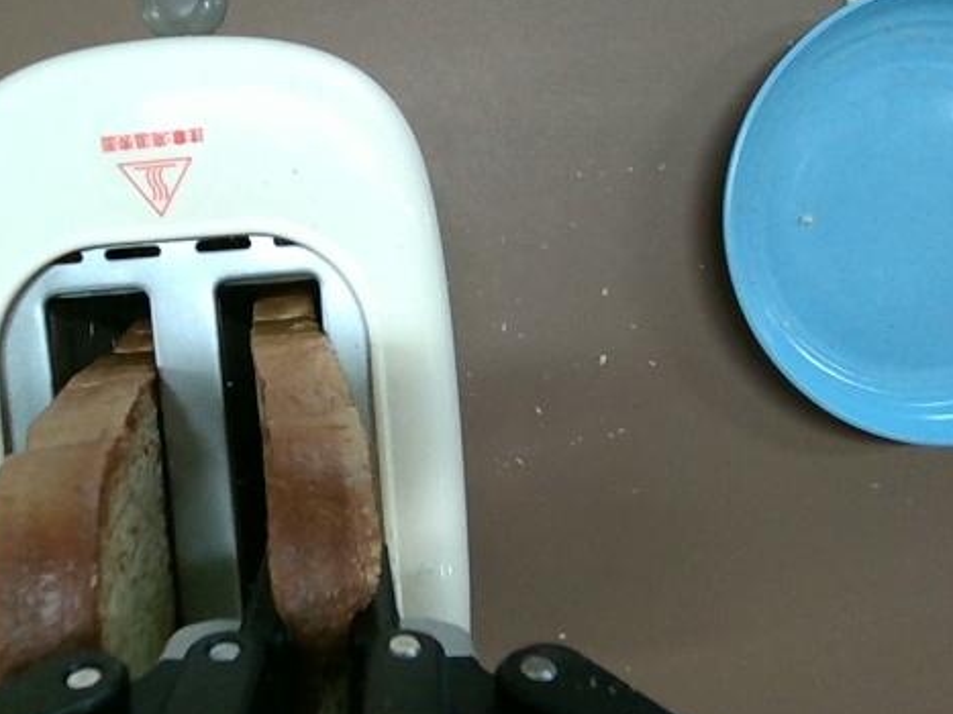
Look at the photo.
<question>In the camera's frame, what displacement brings the blue plate at (876, 168) to where the bread at (323, 511) is? Give left/right, up/down and forward/back. [centimeters] Use signs: + is right and up and forward.</question>
<answer>(-22.9, -9.0, -22.0)</answer>
<question>Is the width of the bread smaller than 3.5 centimeters? Return a boolean.</question>
<answer>True</answer>
